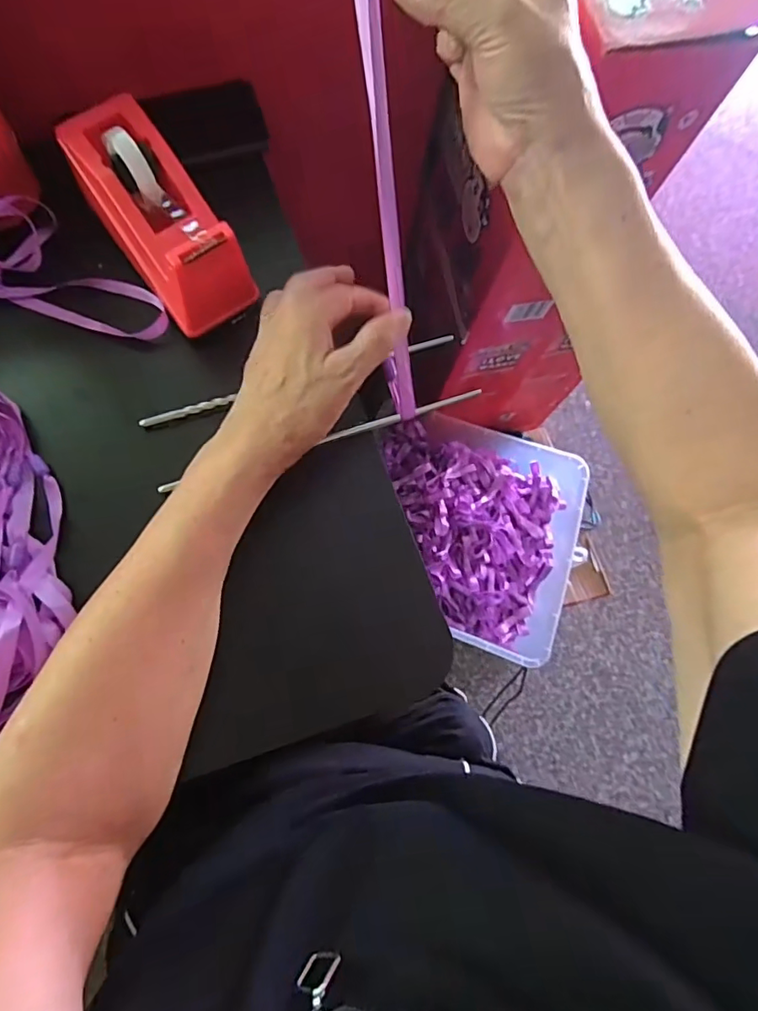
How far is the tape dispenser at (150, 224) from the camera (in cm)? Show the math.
Endpoints: (81, 112), (233, 317)
True span ≈ 17.5 cm
Span in pixels = √((233 − 81)² + (317 − 112)²) = 255 px
Focal length ≈ 520 px
Distance = focal length × true span ÷ span in pixels = 520 × 17.5 ÷ 255 = 35.7 cm
